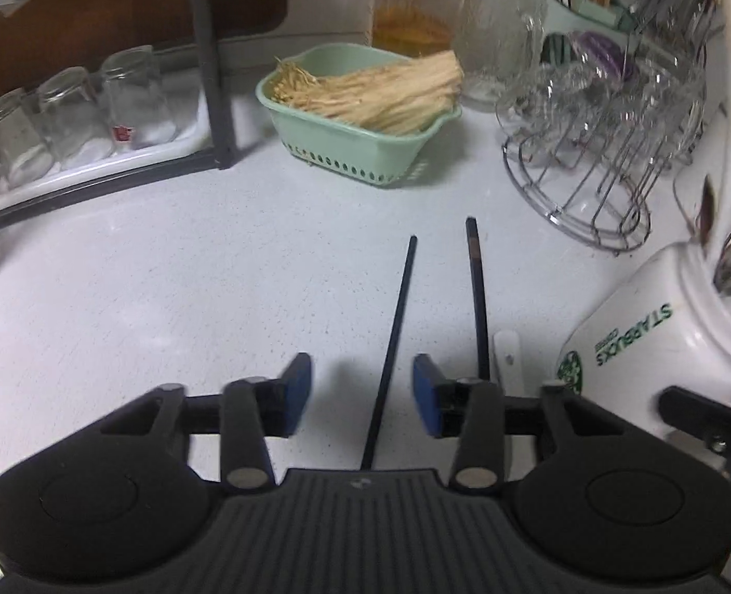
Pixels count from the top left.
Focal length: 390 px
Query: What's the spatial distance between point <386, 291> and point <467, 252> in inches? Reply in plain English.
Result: About 2.7 inches apart.
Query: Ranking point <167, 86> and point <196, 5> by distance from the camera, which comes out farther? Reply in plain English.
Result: Probably point <167, 86>.
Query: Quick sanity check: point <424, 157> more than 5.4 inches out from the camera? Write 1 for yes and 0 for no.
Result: 1
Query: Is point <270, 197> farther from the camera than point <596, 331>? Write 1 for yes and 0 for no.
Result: 1
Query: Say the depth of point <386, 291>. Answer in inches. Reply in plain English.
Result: 9.6 inches from the camera.
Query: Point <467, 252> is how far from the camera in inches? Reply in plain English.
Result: About 10.5 inches.
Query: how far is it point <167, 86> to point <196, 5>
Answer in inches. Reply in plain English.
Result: Around 7.7 inches, point to point.
